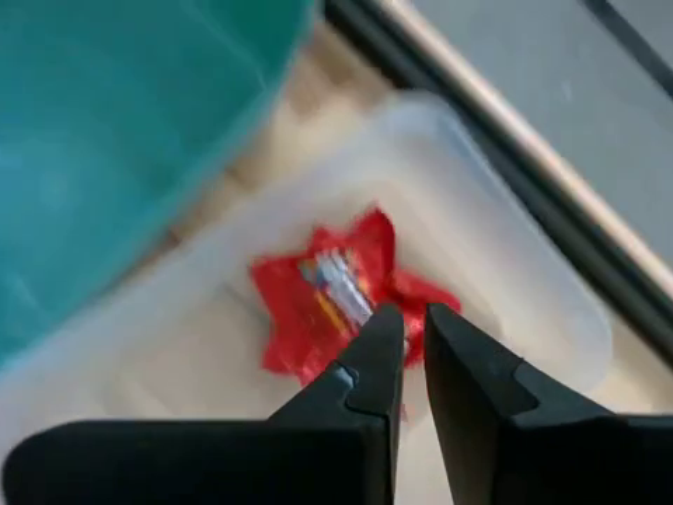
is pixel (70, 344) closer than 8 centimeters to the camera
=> No
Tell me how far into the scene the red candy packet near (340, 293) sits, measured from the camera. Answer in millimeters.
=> 188 millimeters
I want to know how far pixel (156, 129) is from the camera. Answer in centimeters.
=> 21.6 centimeters
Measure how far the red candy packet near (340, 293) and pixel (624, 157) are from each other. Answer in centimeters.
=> 131.1 centimeters
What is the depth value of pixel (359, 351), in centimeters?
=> 7.9 centimeters
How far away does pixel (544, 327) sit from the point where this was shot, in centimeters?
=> 20.2 centimeters
